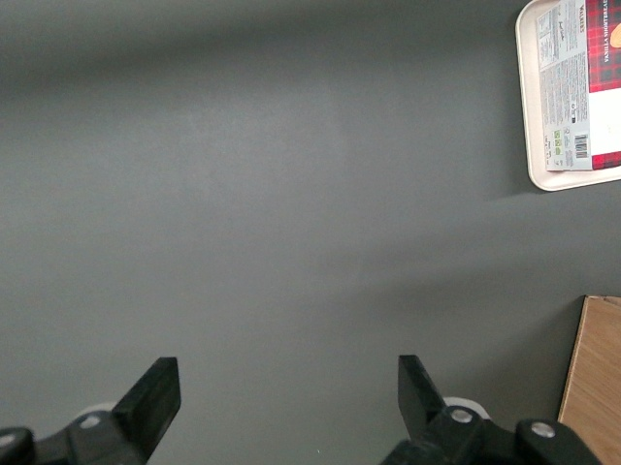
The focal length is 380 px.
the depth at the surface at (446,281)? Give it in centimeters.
around 56 centimeters
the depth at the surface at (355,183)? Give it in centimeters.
around 54 centimeters
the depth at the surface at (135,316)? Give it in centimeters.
around 59 centimeters
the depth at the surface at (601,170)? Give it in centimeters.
around 48 centimeters
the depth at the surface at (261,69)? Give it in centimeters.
around 52 centimeters
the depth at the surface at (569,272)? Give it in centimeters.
around 55 centimeters
